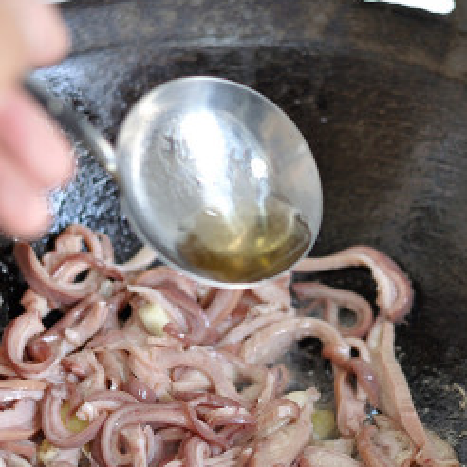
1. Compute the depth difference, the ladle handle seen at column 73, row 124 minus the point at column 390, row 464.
Approximately -109 mm.
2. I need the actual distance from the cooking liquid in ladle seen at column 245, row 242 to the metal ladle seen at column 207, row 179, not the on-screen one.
Approximately 34 mm.
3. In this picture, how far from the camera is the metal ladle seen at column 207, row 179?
Approximately 722 mm.
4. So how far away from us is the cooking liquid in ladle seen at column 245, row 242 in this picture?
Approximately 730 mm.
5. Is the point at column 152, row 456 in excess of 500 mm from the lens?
Yes.
